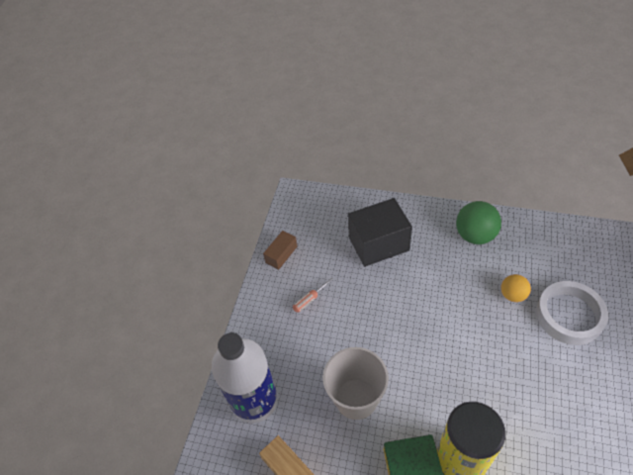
In the actual world, the ball at column 515, row 288 is how far from the cup at column 355, row 381, in cm? A rough figure will do. Tell me briefly.
Answer: 28 centimetres
How far into the scene is the surface at column 488, row 418, counting from the camera, in cm? A rough figure will do. Answer in a sentence.
Answer: I'd estimate 65 centimetres.
I need to know: is the cup at column 355, row 381 over 40 centimetres from the camera?
Answer: yes
what is distance between the screwdriver at column 308, row 298 and the surface at column 251, row 373
Use cm. A rough figure will do. Tell me briefly.
Answer: Somewhere around 22 centimetres.
What's the depth of the screwdriver at column 308, row 298 in this frame, in cm? A rough figure will do. Answer in a sentence.
Answer: I'd say 88 centimetres.
